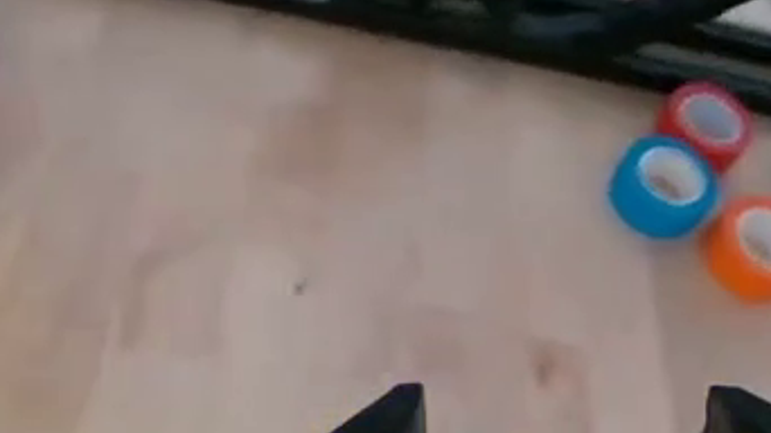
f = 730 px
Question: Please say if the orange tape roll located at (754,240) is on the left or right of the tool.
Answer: right

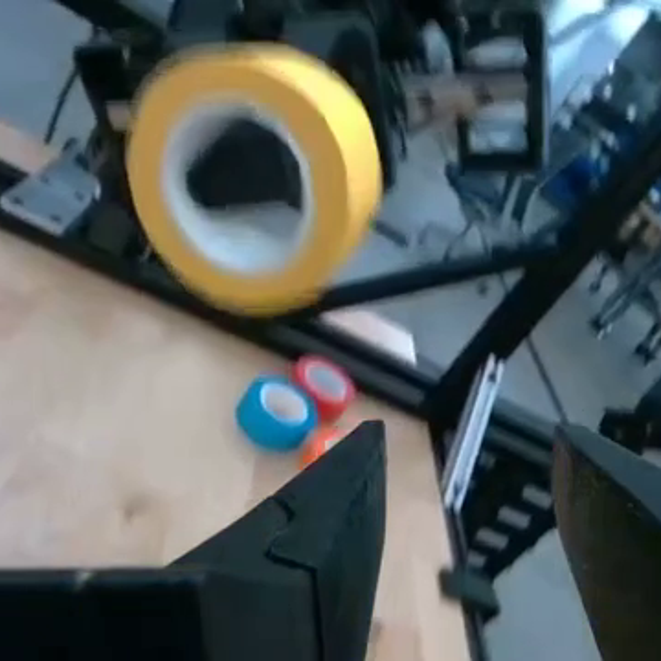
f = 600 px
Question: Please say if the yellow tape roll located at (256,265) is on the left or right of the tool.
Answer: left

